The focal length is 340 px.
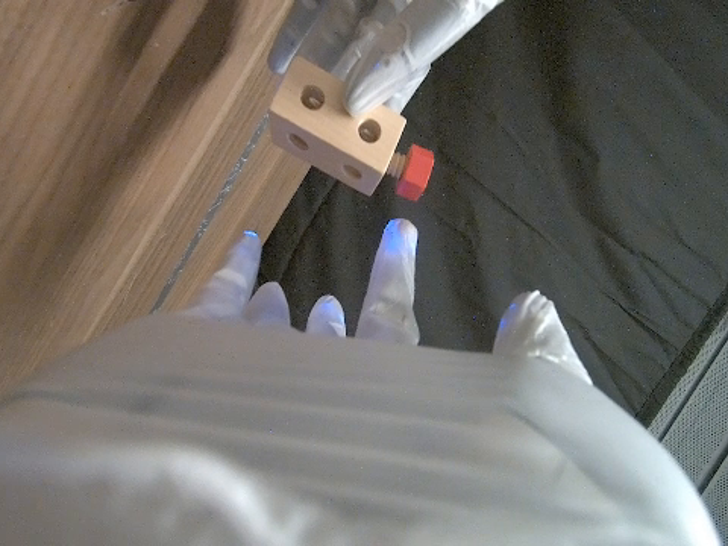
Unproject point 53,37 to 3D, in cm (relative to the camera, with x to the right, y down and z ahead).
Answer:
(-13.8, -9.7, 14.8)

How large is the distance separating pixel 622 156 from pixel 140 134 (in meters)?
0.788

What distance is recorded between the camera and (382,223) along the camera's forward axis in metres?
0.642

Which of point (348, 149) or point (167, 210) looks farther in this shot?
point (167, 210)

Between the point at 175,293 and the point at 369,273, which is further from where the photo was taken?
the point at 369,273

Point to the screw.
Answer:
[414,172]

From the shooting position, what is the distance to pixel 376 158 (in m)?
0.164

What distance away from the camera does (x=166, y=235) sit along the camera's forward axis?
1.027 feet

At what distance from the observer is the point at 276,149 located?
439 millimetres

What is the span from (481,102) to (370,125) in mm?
577

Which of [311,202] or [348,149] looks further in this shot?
[311,202]

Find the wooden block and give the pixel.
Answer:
[338,125]

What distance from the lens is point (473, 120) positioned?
650 mm

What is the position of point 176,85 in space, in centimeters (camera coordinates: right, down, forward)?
(-12.7, -11.7, 22.8)

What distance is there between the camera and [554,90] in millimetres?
655

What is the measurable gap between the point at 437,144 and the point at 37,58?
0.590 meters

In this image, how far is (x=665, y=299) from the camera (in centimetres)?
68.2

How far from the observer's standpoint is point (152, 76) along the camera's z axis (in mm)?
206

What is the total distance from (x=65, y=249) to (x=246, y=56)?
191mm
